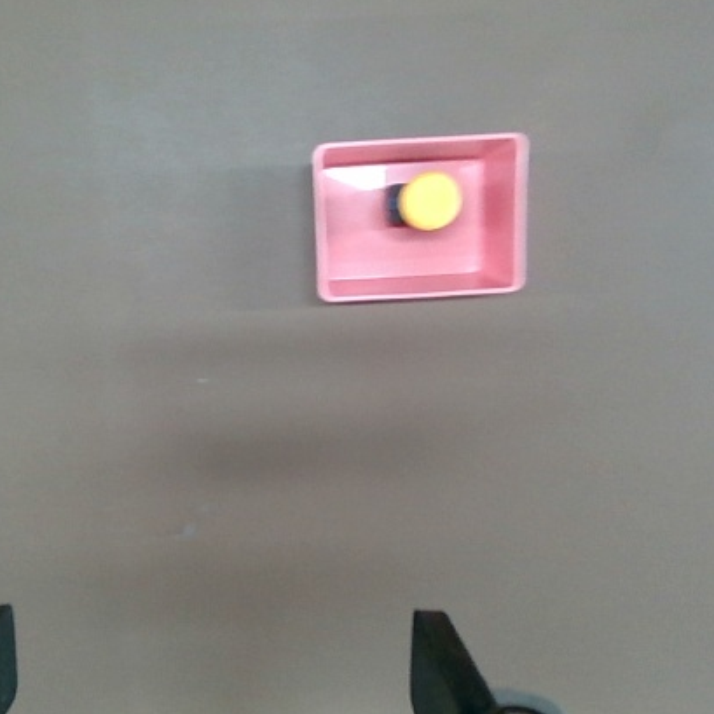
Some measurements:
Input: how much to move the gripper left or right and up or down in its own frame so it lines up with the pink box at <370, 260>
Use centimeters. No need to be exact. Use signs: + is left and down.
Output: -10, -11
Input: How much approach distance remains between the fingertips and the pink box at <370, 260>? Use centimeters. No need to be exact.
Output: 39
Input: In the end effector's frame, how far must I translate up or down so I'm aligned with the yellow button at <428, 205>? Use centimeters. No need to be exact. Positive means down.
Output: -14
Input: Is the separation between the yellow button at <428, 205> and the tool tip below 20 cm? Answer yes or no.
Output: No
